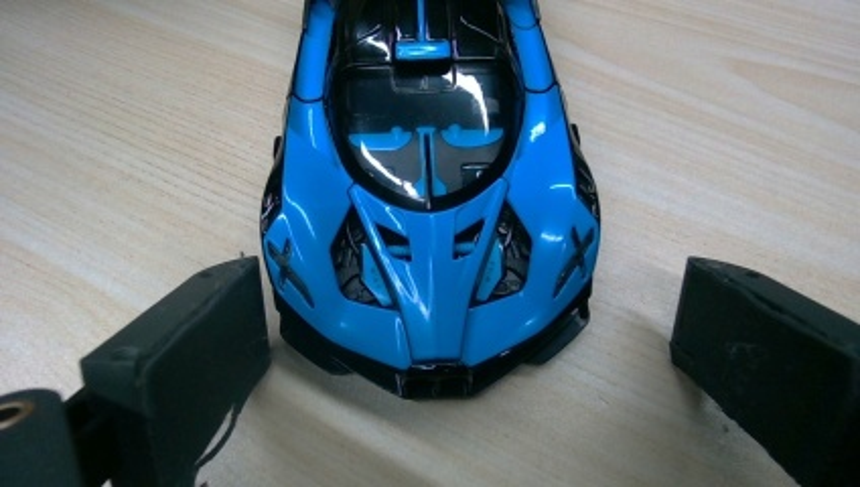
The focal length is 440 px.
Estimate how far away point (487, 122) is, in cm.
9.0
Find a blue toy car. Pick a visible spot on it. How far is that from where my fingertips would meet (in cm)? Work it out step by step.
Where the fingertips would meet: at (464, 269), depth ≈ 11.2 cm
Blue toy car: at (431, 218), depth ≈ 8.6 cm
Ahead = object depth - fingertip depth = 8.6 - 11.2 = -2.6 cm
Right of the fingertips ≈ -0.8 cm
Down from the fingertips ≈ -1.1 cm
Straight-line distance = sqrt(ahead^2 + right^2 + down^2) = sqrt((-2.6)^2 + (-0.8)^2 + (-1.1)^2) = 2.9 cm
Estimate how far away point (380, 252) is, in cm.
8.4
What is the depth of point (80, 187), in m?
0.120
